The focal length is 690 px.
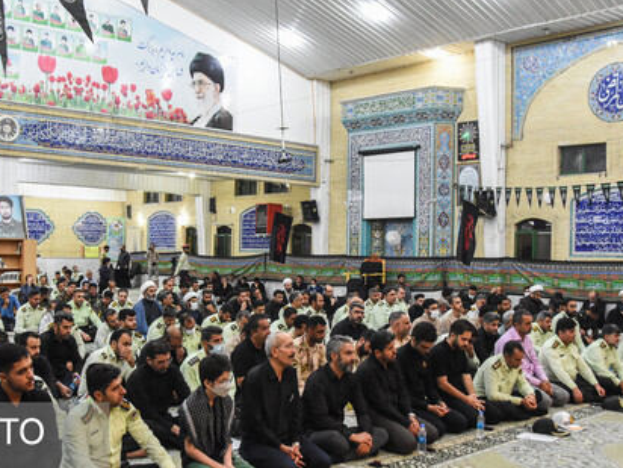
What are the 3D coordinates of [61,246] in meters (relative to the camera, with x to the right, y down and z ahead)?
(-7.06, 0.34, 18.92)

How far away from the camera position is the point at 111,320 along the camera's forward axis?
563 cm

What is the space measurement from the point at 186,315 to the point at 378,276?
7.14 m

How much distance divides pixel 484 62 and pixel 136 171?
8375mm

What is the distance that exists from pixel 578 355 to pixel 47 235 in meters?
15.8

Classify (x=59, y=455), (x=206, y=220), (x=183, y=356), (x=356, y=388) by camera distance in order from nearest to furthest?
1. (x=59, y=455)
2. (x=356, y=388)
3. (x=183, y=356)
4. (x=206, y=220)

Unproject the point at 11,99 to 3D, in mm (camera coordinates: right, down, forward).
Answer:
(-5199, -2336, 11633)

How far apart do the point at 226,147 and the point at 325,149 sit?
2.60 m

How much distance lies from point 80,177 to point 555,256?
10.2 m

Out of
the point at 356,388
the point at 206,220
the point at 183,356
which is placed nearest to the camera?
the point at 356,388

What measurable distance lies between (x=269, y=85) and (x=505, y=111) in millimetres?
5155

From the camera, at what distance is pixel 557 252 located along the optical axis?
41.1 feet

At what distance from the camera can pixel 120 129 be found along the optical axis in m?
12.6

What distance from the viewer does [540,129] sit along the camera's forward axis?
1281cm

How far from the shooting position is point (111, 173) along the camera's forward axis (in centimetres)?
1615

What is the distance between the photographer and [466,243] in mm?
11249

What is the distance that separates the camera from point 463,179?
13666mm

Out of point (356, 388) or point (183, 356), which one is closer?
point (356, 388)

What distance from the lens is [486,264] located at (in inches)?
482

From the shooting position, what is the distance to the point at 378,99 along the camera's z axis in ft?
47.9

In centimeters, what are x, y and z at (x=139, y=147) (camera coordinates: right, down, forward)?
(-325, -163, 1287)

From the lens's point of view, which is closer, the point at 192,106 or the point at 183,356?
the point at 183,356

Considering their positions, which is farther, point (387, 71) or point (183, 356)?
point (387, 71)
